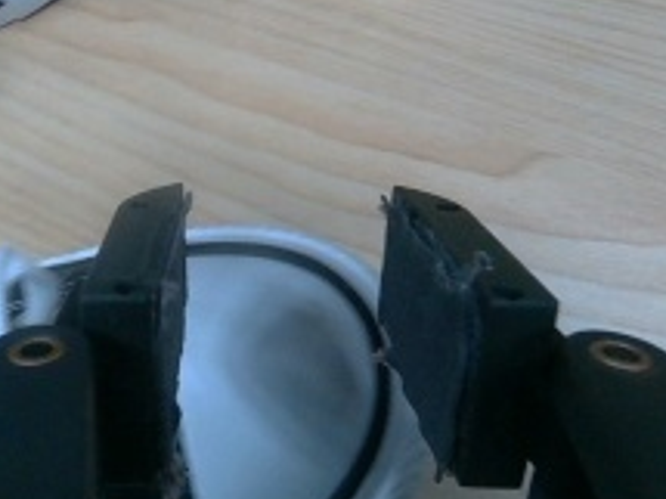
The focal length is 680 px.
1. Could you check if the spot at <329, 137> is closer to the camera than 3 inches?
no
2. Could you check if the spot at <422, 246> is closer to the camera than 7 inches?
yes
3. Could you check if the spot at <596, 419> is closer to the camera than 2 inches?
no
4. Could you check if the spot at <611, 357> is closer to the camera than 7 inches?
yes
5. Could you check if the spot at <537, 134> is closer to the camera than 4 inches?
no
6. Could you check if the spot at <469, 441> is closer to the camera than 2 inches?
no
